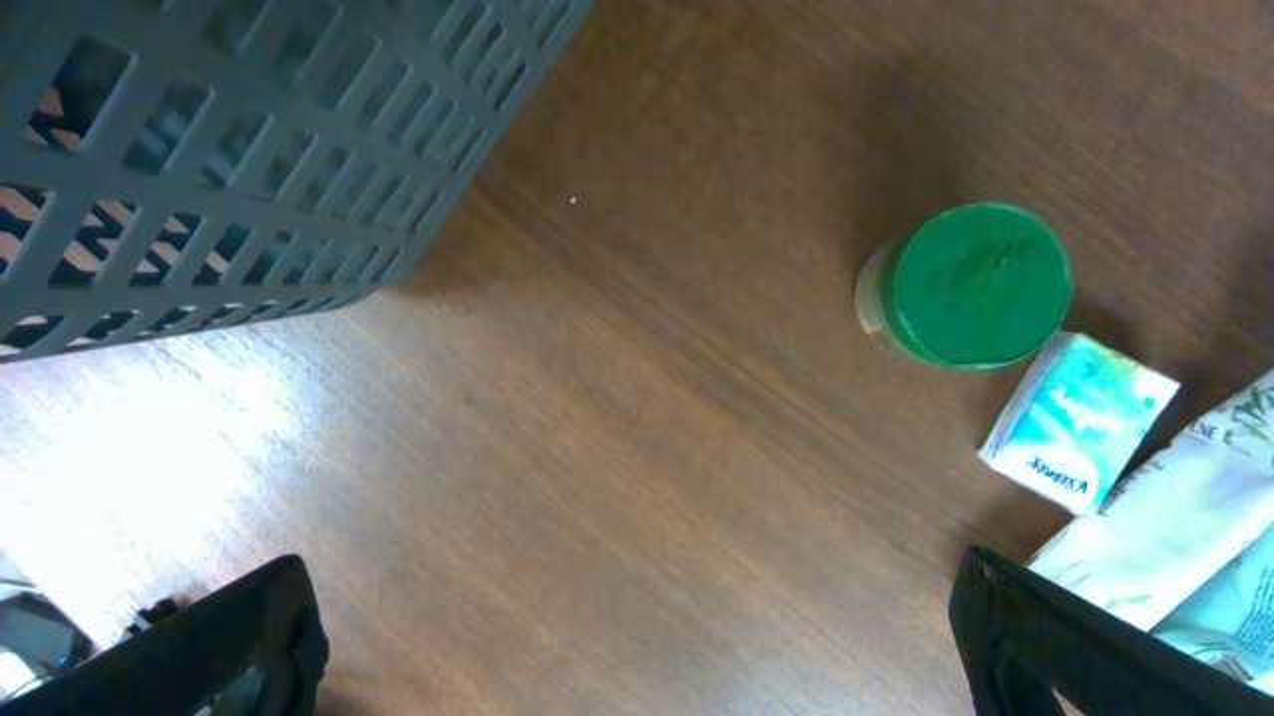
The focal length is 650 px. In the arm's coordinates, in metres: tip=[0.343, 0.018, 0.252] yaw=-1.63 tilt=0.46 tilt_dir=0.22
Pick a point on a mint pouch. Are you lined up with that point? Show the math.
Mint pouch: at (1089, 398)
Spot straight below the gripper: (703, 412)
Gap right in the picture ≈ 0.180 m
Gap up in the picture ≈ 0.013 m
Picture right, in the arm's axes = (cos(yaw), sin(yaw)) = (cos(-1.63), sin(-1.63)) = (-0.059, -0.998)
Picture up, in the arm's axes = (-sin(yaw), cos(yaw)) = (0.998, -0.059)
Move = gap right × picture right + gap up × picture up = 0.180 × (-0.059, -0.998) + 0.013 × (0.998, -0.059) = (0.002, -0.180) m
Target = tip + move = (0.343, 0.018) + (0.002, -0.180) = (0.345, -0.162) m
Distance to move = √(0.002² + (-0.180)²) = 0.180 m
Lined up (within 0.02 m)? 0.180 ≥ 0.02, so no
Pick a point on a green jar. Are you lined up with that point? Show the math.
Green jar: at (962, 295)
Spot straight below the gripper: (703, 412)
Gap right in the picture ≈ 0.105 m
Gap up in the picture ≈ 0.056 m
Picture right, in the arm's axes = (cos(yaw), sin(yaw)) = (cos(-1.63), sin(-1.63)) = (-0.059, -0.998)
Picture up, in the arm's axes = (-sin(yaw), cos(yaw)) = (0.998, -0.059)
Move = gap right × picture right + gap up × picture up = 0.105 × (-0.059, -0.998) + 0.056 × (0.998, -0.059) = (0.050, -0.108) m
Target = tip + move = (0.343, 0.018) + (0.050, -0.108) = (0.393, -0.090) m
Distance to move = √(0.050² + (-0.108)²) = 0.119 m
Lined up (within 0.02 m)? 0.119 ≥ 0.02, so no
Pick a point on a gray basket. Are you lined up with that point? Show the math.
Gray basket: at (245, 138)
Spot straight below the gripper: (703, 412)
Gap right in the picture ≈ -0.125 m
Gap up in the picture ≈ 0.095 m
Picture right, in the arm's axes = (cos(yaw), sin(yaw)) = (cos(-1.63), sin(-1.63)) = (-0.059, -0.998)
Picture up, in the arm's axes = (-sin(yaw), cos(yaw)) = (0.998, -0.059)
Move = gap right × picture right + gap up × picture up = -0.125 × (-0.059, -0.998) + 0.095 × (0.998, -0.059) = (0.102, 0.119) m
Target = tip + move = (0.343, 0.018) + (0.102, 0.119) = (0.445, 0.137) m
Distance to move = √(0.102² + 0.119²) = 0.157 m
Lined up (within 0.02 m)? 0.157 ≥ 0.02, so no
